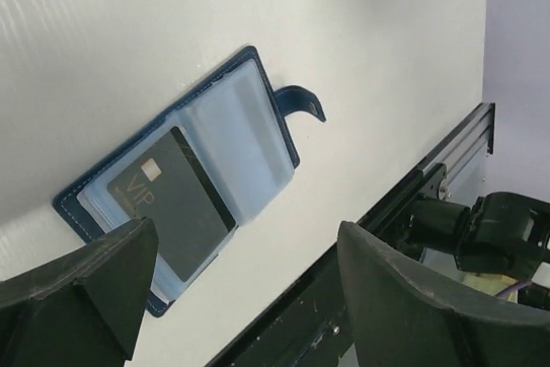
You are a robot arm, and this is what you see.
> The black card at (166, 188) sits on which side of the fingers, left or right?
left
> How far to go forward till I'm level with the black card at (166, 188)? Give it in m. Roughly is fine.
0.06 metres
